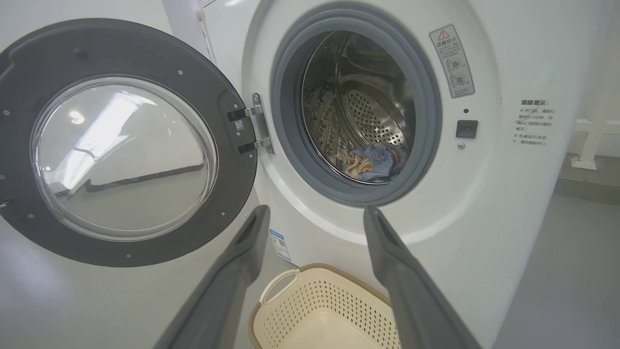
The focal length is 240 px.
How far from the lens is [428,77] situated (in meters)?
0.294

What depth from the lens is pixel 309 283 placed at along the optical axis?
591 mm

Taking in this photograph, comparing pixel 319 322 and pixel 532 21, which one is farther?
pixel 319 322

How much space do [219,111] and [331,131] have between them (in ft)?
1.279

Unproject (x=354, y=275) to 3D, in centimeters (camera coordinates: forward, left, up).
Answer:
(56.1, -10.7, -19.3)

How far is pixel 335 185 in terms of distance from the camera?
52.5 cm

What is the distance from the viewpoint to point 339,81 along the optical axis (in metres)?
0.773

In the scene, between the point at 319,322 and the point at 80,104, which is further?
the point at 319,322

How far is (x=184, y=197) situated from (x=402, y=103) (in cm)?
61.6

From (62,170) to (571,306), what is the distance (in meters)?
1.086

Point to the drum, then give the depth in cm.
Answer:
[367,117], 76.6 cm

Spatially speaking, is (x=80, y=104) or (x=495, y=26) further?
(x=80, y=104)

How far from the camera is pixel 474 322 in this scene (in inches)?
15.67

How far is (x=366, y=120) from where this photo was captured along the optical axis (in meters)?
0.777

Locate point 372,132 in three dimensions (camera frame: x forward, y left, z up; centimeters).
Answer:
(77.6, -20.8, 20.2)

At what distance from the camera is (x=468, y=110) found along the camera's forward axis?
0.283 m

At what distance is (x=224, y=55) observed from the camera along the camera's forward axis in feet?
1.656

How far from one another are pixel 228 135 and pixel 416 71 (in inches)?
14.67
